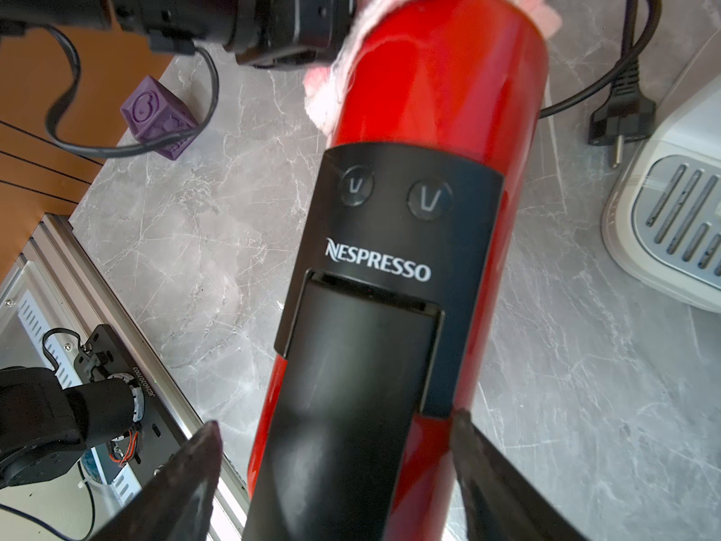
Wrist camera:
Between the spot at (198, 486) and the purple block at (160, 120), what's the distance?
384 millimeters.
When you look at this photo, can you tell me which of the two, the spot at (468, 514) or the purple block at (160, 120), is positioned farther away from the camera that took it?
The purple block at (160, 120).
Quick one: depth of the spot at (148, 184)?
385 millimeters.
How much distance lies between the spot at (695, 376) and the spot at (260, 521), point to point?
306 millimeters.
Find the depth of the spot at (260, 521).
91 millimeters.
In three-dimensional space, how far apart are the spot at (468, 514) and the spot at (148, 184)?
467 millimeters.
Tell me the depth offset from the spot at (198, 486) to the spot at (695, 376).
162 millimeters.
How far into the scene is the spot at (648, 305), counting from the camera?
249 millimeters.
